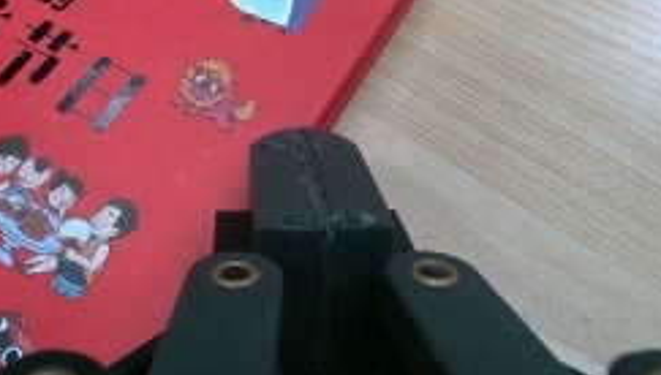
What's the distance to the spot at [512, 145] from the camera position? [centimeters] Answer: 12cm
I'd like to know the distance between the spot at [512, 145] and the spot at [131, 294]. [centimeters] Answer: 8cm
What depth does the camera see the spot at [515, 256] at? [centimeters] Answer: 11cm
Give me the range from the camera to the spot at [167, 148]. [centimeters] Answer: 9cm
